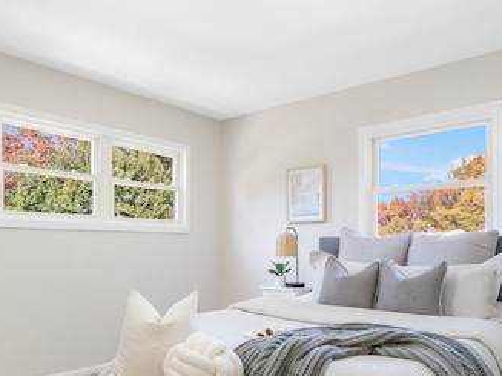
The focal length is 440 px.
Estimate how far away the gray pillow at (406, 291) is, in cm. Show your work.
Endpoints: (377, 288), (442, 288)
True size ≈ 36.4 cm
Size in pixels = 442 - 377 = 65 px
Depth = focal length × true size / size in pixels = 440 × 36.4 / 65 = 246.4 cm
